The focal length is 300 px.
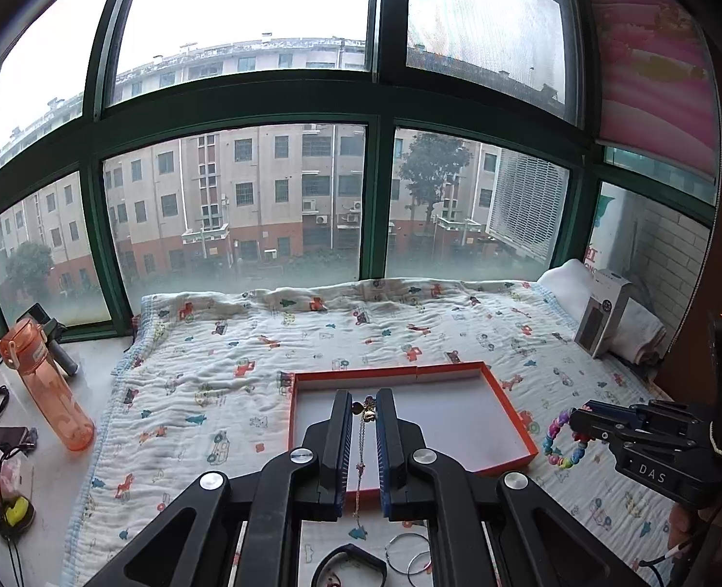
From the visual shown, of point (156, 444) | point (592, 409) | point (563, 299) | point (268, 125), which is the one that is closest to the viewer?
point (592, 409)

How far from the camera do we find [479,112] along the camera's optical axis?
0.51 m

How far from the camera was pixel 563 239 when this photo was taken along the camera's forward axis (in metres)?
0.75

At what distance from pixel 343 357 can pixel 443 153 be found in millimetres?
479

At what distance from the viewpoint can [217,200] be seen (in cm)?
52.6

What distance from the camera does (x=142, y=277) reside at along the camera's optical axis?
1.774ft

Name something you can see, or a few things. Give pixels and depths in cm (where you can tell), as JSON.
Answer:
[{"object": "black bangle", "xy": [348, 572]}, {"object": "bed", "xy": [210, 385], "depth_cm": 40.8}, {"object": "green-framed window", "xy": [375, 201]}, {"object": "orange water bottle", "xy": [45, 385]}, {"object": "thin chain necklace", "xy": [361, 448]}]

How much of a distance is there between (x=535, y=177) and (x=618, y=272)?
52.1 cm

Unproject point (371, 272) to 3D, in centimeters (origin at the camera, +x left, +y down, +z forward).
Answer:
(-2.2, -4.5, 64.1)

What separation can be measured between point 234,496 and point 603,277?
0.66m

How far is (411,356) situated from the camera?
1.640 ft

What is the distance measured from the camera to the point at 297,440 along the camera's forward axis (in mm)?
334

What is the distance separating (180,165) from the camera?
0.47 meters

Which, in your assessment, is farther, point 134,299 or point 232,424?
point 134,299

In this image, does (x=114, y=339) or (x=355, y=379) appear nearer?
(x=355, y=379)

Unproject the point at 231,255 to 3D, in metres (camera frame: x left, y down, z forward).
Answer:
(0.274, -0.084, 0.584)

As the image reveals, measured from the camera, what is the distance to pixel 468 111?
511mm

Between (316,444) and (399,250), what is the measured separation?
0.61 metres
